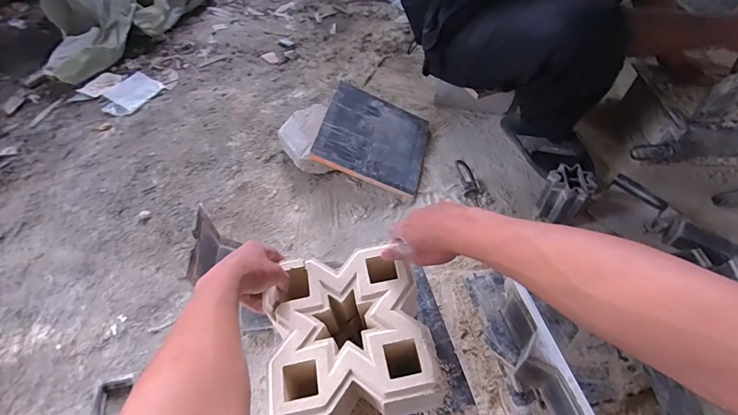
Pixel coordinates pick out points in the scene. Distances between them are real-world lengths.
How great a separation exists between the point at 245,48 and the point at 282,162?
58.2 centimetres

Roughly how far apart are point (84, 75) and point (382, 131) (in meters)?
1.01

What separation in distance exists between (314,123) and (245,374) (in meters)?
0.72

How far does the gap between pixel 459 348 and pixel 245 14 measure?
1.38 meters

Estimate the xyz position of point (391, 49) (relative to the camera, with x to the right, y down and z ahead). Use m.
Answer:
(0.074, -0.516, 1.245)

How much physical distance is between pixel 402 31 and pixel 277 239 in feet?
2.94

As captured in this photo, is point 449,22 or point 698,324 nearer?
point 698,324

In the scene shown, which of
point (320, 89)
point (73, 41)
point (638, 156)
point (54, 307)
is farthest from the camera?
point (73, 41)

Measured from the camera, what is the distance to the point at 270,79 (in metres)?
1.17

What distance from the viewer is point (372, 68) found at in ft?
3.89

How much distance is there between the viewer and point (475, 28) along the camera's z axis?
25.77 inches

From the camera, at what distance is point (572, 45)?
0.53m

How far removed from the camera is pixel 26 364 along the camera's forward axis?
26.63 inches

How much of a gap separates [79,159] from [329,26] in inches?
35.05

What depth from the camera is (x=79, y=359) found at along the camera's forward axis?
0.68 metres

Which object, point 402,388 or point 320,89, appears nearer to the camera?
point 402,388

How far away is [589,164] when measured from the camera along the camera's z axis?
2.784 ft

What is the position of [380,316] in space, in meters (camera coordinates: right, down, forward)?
(0.015, 0.136, 0.477)

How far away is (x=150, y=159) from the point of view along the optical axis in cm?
96.6

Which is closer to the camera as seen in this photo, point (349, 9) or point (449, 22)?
point (449, 22)

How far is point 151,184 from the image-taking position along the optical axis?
916mm

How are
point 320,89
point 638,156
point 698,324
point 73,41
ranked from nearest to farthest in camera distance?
point 698,324 → point 638,156 → point 320,89 → point 73,41

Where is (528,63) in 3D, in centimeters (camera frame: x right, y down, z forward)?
(24.3, -21.9, 58.2)
